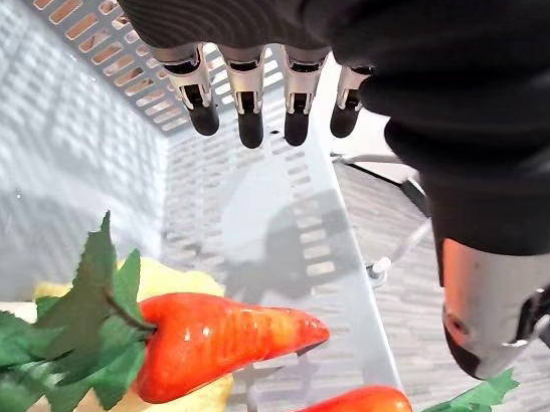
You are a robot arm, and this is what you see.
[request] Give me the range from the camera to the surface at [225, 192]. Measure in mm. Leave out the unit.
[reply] 313
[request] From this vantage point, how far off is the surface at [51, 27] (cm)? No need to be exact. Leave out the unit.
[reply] 27
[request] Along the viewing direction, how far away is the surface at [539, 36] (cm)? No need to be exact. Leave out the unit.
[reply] 6
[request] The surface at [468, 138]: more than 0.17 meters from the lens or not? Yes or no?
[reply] no
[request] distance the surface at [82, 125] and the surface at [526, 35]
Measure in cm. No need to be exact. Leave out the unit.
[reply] 32
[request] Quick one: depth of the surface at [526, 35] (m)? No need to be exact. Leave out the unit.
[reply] 0.06
